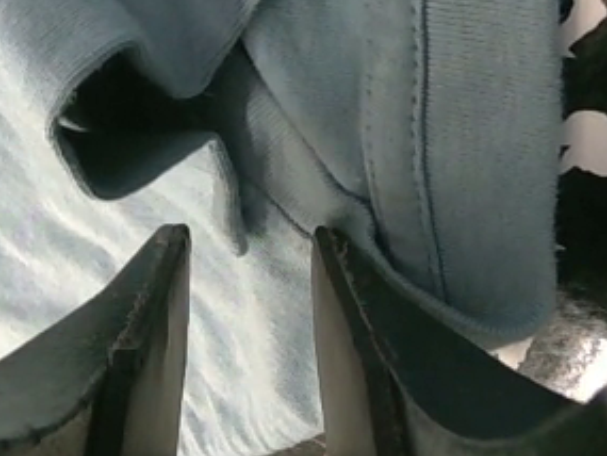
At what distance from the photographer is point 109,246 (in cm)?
21.0

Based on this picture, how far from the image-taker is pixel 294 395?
0.183m

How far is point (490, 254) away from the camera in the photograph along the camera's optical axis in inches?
5.04

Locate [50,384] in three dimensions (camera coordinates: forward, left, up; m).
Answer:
(0.081, 0.024, -0.015)

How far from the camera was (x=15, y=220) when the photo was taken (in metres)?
0.237

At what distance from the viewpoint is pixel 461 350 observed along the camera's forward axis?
0.093 meters

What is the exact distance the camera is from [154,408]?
0.097 m

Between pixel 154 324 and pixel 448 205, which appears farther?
pixel 448 205

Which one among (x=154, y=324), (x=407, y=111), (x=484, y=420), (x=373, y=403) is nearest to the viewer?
(x=484, y=420)

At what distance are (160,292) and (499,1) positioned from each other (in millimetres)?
58

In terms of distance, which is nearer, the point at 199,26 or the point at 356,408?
the point at 356,408

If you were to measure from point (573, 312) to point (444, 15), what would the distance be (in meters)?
0.048

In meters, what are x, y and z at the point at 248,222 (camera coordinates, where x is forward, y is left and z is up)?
(0.160, 0.011, 0.001)

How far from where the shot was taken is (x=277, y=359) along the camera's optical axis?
179mm

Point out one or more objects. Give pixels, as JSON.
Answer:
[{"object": "ribbed neck band", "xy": [486, 43]}]

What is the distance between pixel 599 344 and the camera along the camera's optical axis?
12.6 cm

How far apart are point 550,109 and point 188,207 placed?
0.082 m

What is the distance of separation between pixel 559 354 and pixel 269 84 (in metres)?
0.062
